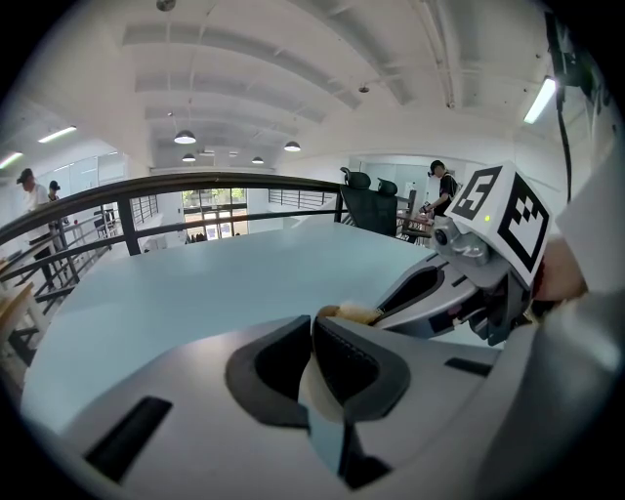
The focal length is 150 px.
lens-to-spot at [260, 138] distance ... 4399 mm
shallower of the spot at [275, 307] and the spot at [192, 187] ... the spot at [275, 307]
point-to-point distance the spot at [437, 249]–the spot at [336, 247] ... 365 mm
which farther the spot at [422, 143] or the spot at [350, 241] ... the spot at [422, 143]
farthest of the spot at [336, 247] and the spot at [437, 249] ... the spot at [336, 247]
